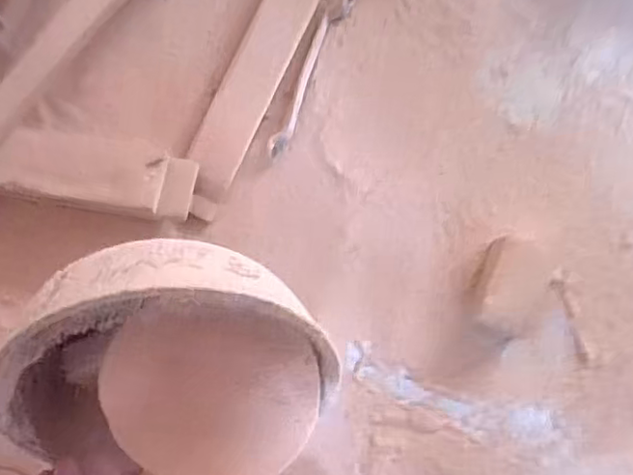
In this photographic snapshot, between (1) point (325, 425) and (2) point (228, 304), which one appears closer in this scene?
(2) point (228, 304)

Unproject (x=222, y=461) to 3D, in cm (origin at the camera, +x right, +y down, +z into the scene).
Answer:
(-7.7, 18.3, 51.1)

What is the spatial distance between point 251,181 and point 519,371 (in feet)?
1.045

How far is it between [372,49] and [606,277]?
0.319 meters

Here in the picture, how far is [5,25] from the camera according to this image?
0.600m

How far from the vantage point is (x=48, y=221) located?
0.616m

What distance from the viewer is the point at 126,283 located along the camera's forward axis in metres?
0.399

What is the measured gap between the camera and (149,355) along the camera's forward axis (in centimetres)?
49.9

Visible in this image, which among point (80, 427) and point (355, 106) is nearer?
point (80, 427)

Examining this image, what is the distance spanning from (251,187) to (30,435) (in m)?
0.311

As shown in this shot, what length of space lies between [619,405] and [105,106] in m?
0.574

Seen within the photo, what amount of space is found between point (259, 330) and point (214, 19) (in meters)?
0.341

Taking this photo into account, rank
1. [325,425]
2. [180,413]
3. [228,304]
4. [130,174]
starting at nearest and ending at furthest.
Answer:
[228,304] < [180,413] < [130,174] < [325,425]

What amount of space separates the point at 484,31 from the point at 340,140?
0.602ft

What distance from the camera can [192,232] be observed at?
2.091 ft

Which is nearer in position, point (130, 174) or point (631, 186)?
point (130, 174)

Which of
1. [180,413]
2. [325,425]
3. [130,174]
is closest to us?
[180,413]

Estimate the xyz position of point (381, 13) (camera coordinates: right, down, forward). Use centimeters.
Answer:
(6.2, -22.4, 67.5)

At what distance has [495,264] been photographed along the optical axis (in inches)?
25.57

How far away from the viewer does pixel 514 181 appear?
0.670m

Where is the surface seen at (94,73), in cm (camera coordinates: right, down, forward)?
(-22.6, -16.7, 63.5)

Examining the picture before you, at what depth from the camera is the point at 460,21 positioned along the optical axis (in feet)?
2.257

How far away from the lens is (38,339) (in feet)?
1.355
